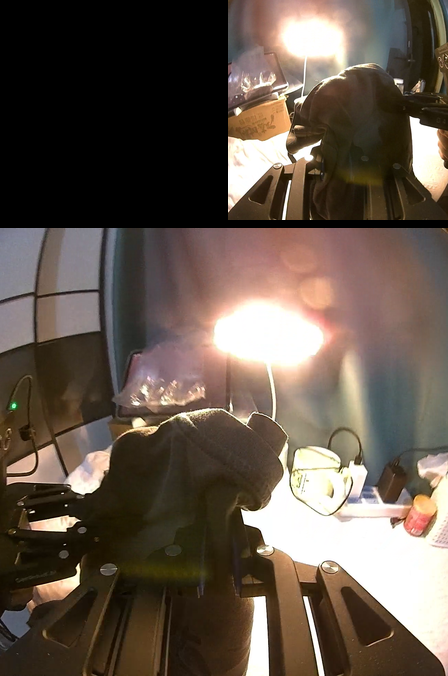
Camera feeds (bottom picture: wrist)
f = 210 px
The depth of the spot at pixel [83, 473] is 36.7 centimetres.
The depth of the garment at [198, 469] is 11.0 centimetres.
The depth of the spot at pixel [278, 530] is 33.3 centimetres.
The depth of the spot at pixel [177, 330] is 45.3 centimetres.
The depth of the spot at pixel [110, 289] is 36.3 centimetres.
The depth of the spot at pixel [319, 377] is 33.4 centimetres.
